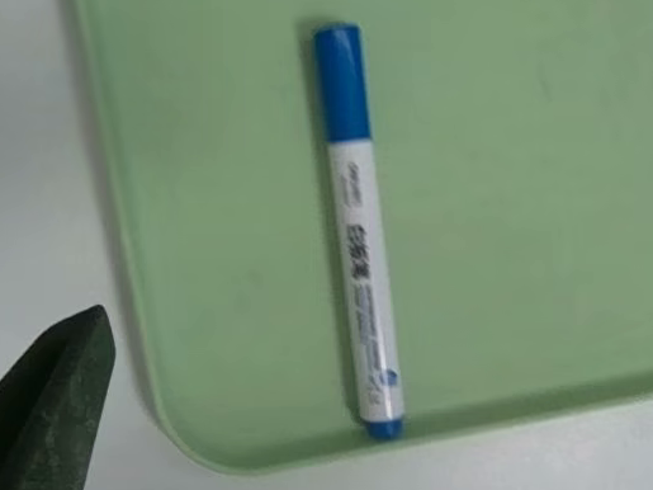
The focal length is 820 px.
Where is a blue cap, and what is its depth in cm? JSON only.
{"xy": [341, 71], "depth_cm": 27.3}
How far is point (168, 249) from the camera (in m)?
0.288
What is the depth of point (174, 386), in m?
0.298
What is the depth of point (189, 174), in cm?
28.4
